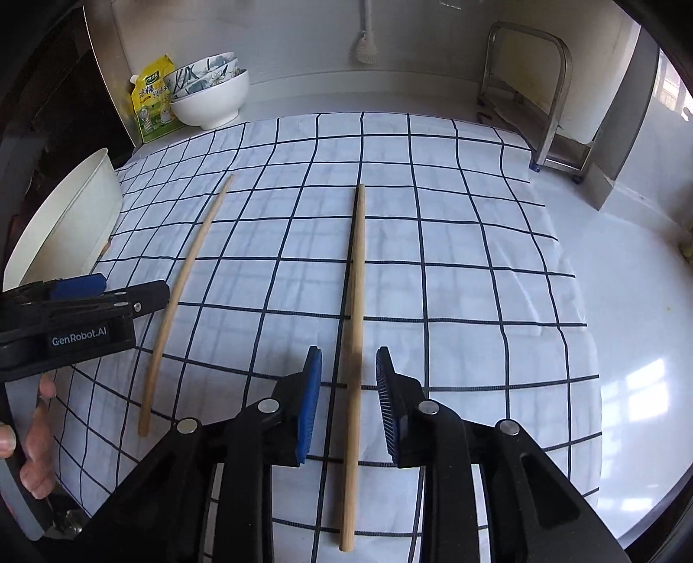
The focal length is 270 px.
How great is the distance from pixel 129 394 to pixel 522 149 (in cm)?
39.0

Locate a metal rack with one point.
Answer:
[541, 100]

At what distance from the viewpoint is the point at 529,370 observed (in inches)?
4.78

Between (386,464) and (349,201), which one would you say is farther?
(349,201)

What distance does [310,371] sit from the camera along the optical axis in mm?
97

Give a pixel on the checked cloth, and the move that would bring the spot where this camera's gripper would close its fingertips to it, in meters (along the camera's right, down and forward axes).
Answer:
(454,243), offset (0.071, -0.072, 0.040)

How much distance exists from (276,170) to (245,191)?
1.43 inches

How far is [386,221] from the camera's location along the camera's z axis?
18.3cm

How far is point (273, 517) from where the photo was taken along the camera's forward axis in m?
0.094

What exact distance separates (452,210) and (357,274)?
93 millimetres

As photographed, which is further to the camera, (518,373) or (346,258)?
(346,258)

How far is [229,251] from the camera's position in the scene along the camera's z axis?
0.593ft

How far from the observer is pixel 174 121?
1.152 feet

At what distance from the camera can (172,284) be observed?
17.0cm

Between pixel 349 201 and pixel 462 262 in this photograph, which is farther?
pixel 349 201

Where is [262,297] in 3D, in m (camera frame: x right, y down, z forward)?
(-0.053, 0.001, 0.160)

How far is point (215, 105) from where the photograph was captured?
0.274 m

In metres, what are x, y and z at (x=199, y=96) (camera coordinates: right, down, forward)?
(-0.205, -0.276, 0.249)

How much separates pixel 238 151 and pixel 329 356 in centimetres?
25.4
